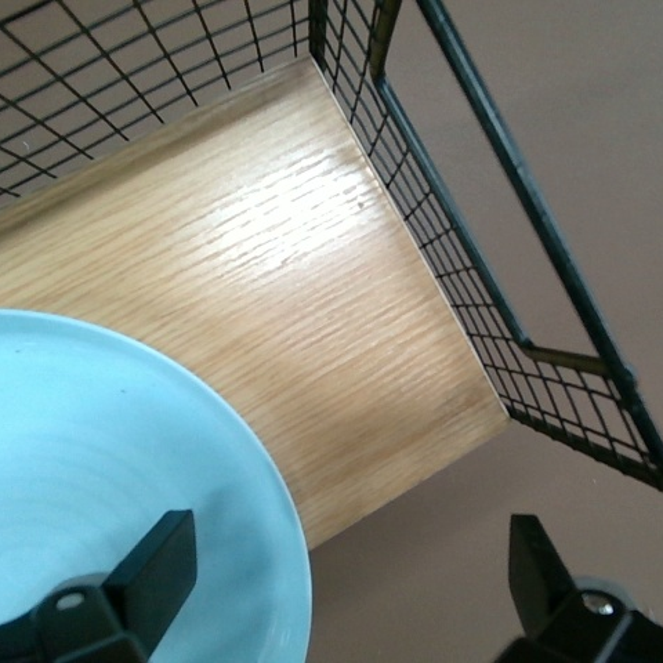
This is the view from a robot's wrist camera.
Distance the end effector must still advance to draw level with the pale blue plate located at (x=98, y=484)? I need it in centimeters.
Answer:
approx. 1.4 cm
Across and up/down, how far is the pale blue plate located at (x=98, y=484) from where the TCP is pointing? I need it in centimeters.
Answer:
8.6 cm left, 0.8 cm up
